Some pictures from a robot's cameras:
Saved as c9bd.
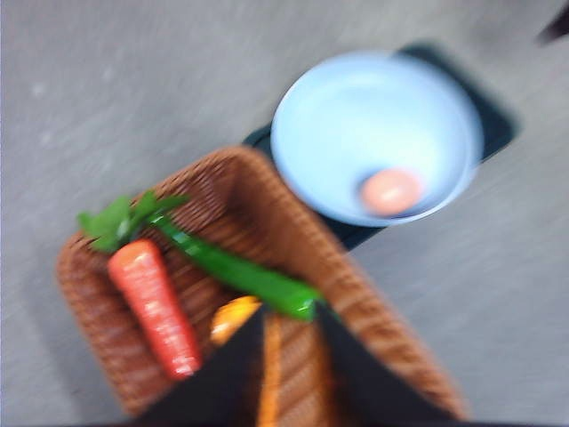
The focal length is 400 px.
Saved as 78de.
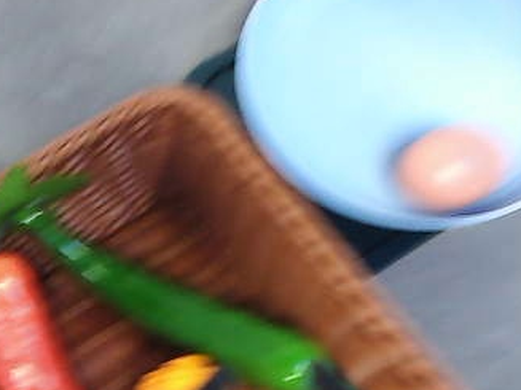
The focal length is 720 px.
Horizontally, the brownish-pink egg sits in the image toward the right.
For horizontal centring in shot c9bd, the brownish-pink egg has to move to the left.
